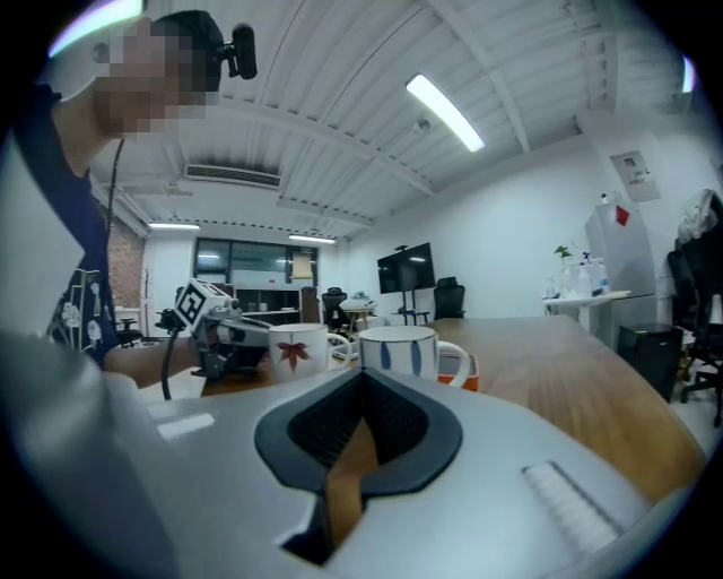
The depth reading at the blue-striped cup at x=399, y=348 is 13 centimeters.
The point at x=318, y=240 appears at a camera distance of 430 centimeters.
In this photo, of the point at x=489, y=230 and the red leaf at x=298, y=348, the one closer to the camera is the red leaf at x=298, y=348.
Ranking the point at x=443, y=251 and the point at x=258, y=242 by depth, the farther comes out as the point at x=258, y=242.
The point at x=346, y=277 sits 519 centimeters from the camera.
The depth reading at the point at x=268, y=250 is 438 centimeters.
